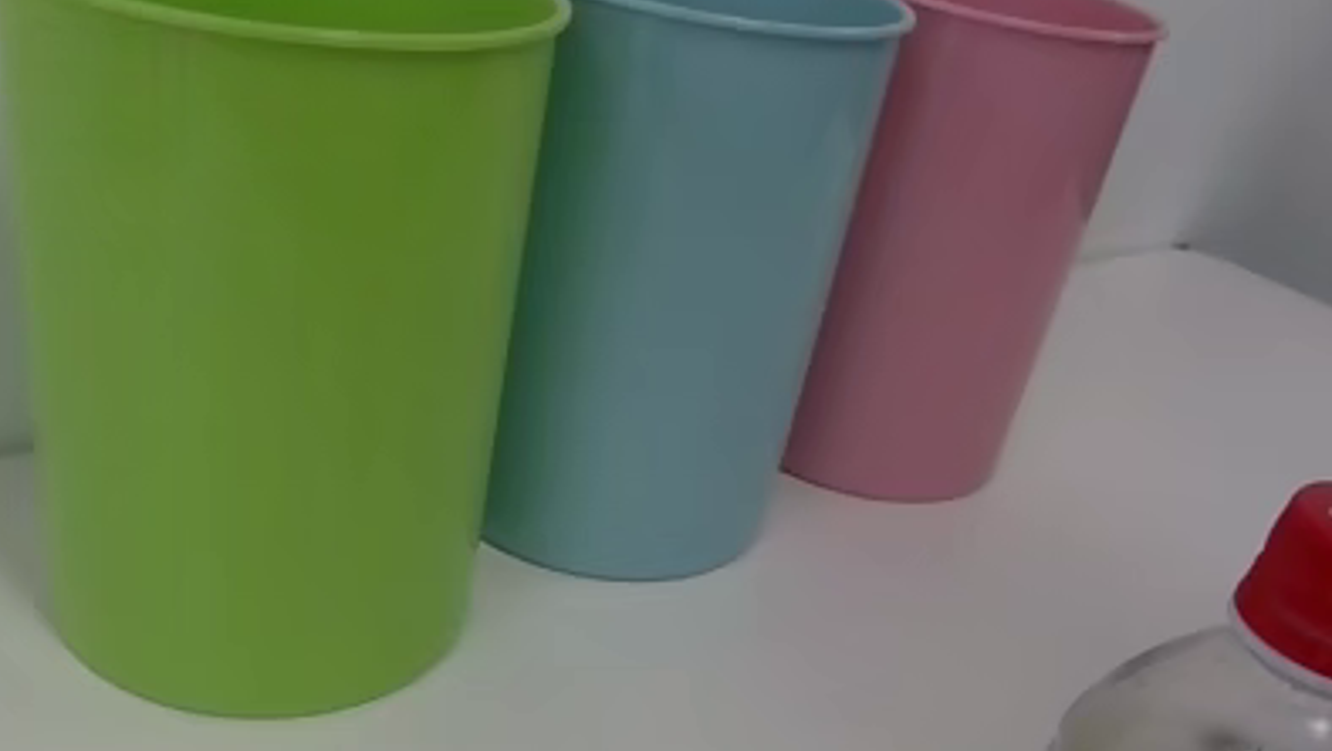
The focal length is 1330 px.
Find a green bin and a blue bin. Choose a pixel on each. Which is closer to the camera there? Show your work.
Green bin: at (272, 252), depth ≈ 35.3 cm
Blue bin: at (698, 170), depth ≈ 44.7 cm
Compare the depths: 35.3 < 44.7
Closer: green bin
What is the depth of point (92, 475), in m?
0.401
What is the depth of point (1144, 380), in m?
0.822
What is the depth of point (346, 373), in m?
0.380
